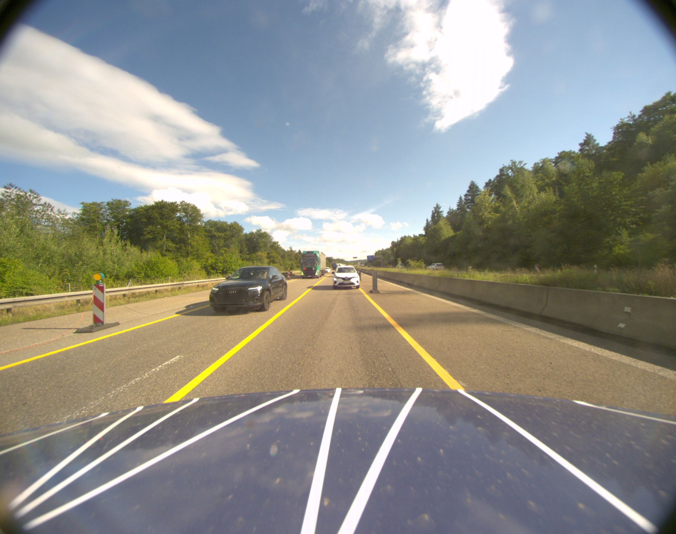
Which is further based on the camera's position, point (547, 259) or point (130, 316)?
point (547, 259)

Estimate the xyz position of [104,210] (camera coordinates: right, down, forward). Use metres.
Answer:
(-73.17, -18.32, 73.92)

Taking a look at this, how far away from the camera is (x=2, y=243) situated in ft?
59.1

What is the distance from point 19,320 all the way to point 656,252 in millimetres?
41188

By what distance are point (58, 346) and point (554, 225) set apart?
42837 mm

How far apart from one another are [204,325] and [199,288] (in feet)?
40.0

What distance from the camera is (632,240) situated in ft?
79.7

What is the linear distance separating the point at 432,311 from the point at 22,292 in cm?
2229

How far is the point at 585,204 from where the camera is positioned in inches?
1086

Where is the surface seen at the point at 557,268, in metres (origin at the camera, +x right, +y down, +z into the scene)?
(27.61, -0.12, 30.10)

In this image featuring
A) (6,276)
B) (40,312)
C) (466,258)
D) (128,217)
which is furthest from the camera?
(128,217)

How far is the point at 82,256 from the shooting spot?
23.9 metres

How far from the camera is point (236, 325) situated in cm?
706

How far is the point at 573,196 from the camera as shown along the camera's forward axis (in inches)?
1105

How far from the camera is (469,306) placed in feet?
30.3

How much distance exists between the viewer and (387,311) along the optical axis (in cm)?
851

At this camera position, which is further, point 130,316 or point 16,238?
point 16,238

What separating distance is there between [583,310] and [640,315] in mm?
1030

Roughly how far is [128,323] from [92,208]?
95006 millimetres

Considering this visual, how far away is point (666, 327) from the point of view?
4.04 metres

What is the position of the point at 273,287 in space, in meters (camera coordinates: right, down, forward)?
(-2.63, 0.72, 9.51)

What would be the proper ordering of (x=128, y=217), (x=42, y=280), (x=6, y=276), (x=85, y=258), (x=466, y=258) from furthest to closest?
(x=128, y=217) → (x=466, y=258) → (x=85, y=258) → (x=42, y=280) → (x=6, y=276)

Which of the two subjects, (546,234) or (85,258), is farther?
(546,234)
